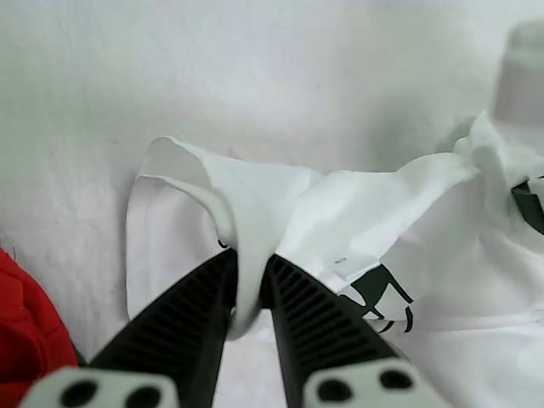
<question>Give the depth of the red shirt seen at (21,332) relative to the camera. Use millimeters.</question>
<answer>approx. 215 millimeters</answer>
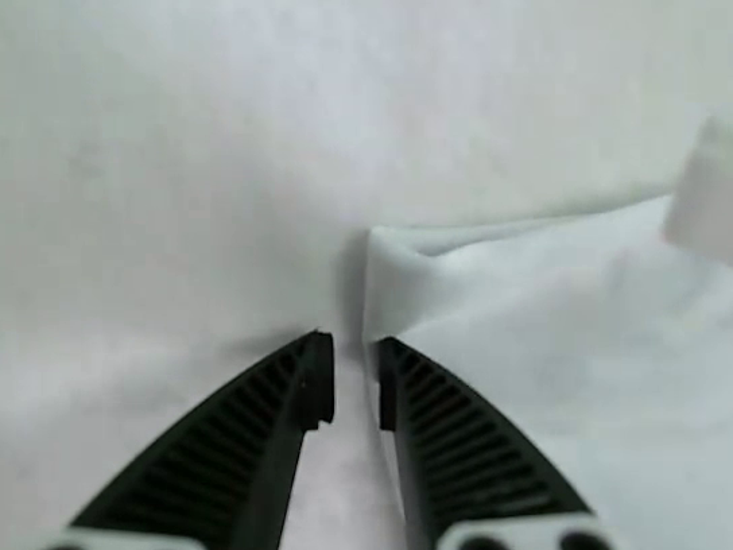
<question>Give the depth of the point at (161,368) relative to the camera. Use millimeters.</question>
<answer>approx. 147 millimeters</answer>
